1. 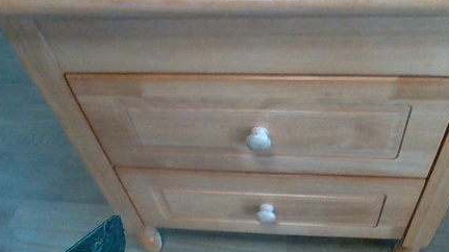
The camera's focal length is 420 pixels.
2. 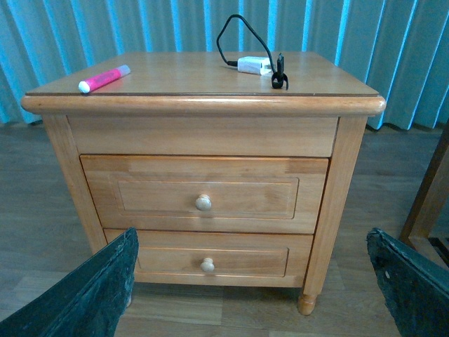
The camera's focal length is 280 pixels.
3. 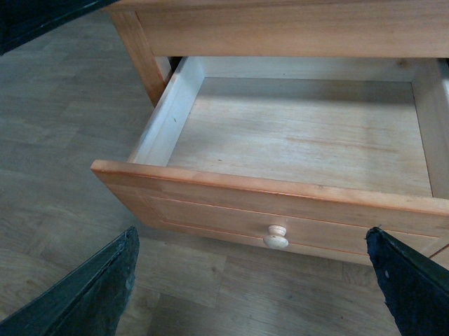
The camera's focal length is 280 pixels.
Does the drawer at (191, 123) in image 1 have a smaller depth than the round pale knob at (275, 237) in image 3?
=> No
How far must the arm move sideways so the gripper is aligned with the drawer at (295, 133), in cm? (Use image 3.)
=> 9.0 right
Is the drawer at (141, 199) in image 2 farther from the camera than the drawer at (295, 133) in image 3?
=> Yes
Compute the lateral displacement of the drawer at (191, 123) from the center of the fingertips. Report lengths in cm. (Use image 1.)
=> 7.5 left
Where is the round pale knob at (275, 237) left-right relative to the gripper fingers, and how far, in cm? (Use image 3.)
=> 4.1 right
